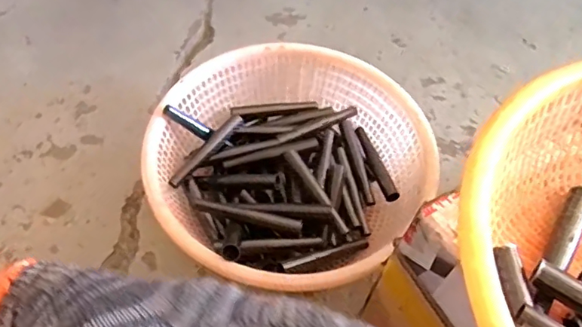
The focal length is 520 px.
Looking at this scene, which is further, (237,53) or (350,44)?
(350,44)

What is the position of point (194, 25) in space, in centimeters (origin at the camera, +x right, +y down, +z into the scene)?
(-19.2, -27.5, 104.4)

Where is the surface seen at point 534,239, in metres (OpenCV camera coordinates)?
(0.224, 0.070, 0.480)

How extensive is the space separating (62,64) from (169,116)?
0.32 m

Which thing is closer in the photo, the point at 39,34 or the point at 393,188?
the point at 393,188

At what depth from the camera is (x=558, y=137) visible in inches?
18.51

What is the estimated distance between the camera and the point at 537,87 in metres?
0.42

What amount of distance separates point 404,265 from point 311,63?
1.346 feet

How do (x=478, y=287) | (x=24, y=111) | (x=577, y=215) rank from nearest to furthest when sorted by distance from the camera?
(x=478, y=287) → (x=577, y=215) → (x=24, y=111)

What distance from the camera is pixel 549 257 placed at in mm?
458

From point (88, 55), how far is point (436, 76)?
0.66 meters

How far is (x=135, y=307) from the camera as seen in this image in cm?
20.2

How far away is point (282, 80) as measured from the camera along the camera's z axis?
2.857 feet

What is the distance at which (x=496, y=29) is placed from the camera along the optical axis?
1.10 meters

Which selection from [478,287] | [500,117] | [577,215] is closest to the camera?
[478,287]

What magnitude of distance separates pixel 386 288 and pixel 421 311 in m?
0.06

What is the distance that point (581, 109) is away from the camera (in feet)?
1.51

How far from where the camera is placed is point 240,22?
3.427 feet

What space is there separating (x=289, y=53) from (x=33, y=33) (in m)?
0.51

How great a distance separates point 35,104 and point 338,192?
21.36 inches

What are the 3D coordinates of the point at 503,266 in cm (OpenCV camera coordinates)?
(17.3, 8.4, 42.6)

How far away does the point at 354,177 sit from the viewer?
0.81m

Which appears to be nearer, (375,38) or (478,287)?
(478,287)
